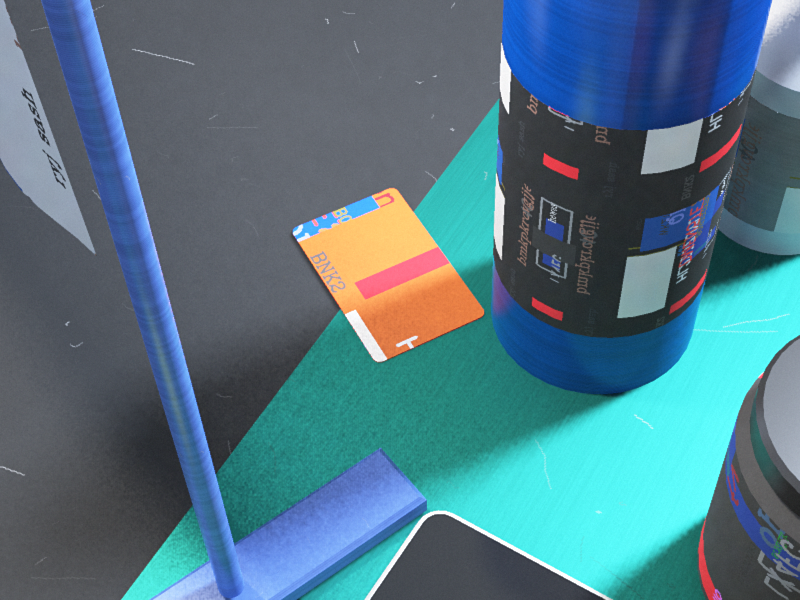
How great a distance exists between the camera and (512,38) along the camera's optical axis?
0.454 metres

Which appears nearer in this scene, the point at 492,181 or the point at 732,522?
the point at 732,522

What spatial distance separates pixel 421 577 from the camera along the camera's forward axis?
0.512 m

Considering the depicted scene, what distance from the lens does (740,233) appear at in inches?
24.06

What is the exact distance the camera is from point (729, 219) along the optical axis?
2.004 feet

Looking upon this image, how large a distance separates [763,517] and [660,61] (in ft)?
0.482

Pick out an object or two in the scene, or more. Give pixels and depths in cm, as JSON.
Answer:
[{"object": "card", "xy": [387, 274], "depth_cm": 61.0}]

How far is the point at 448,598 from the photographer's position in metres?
0.506

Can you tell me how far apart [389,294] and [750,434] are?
0.677 feet

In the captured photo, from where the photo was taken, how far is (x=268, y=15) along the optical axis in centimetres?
72.2

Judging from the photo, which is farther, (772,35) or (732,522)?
(772,35)

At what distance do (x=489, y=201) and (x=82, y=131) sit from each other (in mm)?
342

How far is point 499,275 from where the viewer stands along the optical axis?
556 mm

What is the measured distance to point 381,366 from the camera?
1.906 feet

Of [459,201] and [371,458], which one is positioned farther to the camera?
[459,201]

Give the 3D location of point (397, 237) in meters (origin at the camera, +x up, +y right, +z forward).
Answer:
(0.028, -0.001, 0.623)

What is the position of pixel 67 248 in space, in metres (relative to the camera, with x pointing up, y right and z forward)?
(0.024, -0.152, 0.627)

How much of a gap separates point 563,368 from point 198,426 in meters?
0.192
